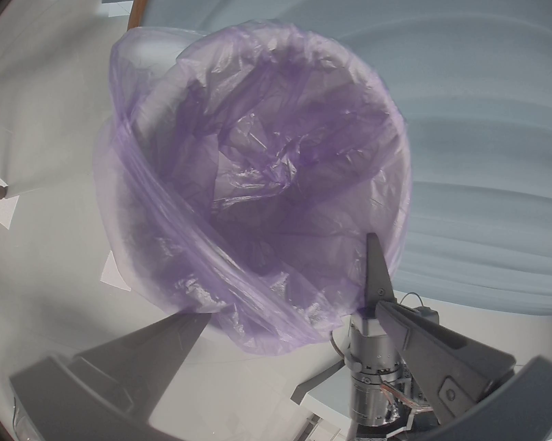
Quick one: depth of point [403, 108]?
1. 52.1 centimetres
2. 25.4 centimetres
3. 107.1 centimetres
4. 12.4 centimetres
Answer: 2. 25.4 centimetres
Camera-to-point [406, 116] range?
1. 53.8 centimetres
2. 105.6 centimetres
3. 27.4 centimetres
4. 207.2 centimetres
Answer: 3. 27.4 centimetres
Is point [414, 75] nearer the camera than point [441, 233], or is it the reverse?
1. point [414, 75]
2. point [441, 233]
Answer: 1. point [414, 75]
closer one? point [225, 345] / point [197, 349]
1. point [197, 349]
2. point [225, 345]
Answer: 1. point [197, 349]
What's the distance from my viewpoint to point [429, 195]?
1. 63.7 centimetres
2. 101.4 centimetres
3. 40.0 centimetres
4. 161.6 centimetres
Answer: 3. 40.0 centimetres
